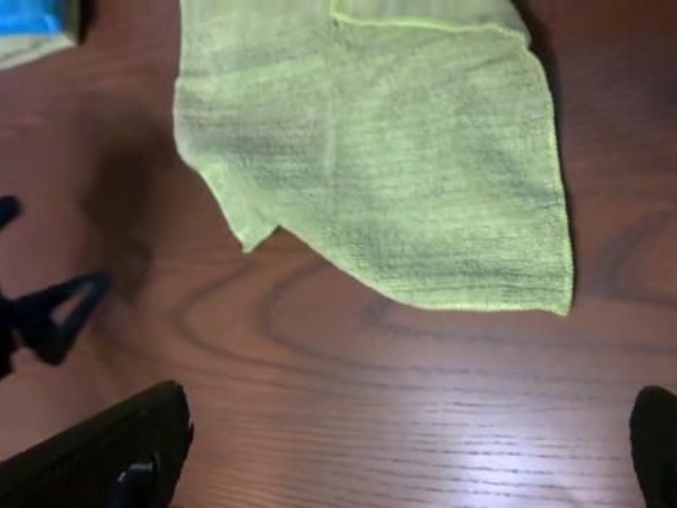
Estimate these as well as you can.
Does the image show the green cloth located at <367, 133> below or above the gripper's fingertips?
above
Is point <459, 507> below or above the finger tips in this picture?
below
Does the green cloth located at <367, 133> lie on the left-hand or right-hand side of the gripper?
left
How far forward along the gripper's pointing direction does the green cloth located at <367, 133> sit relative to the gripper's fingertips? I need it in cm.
23.8
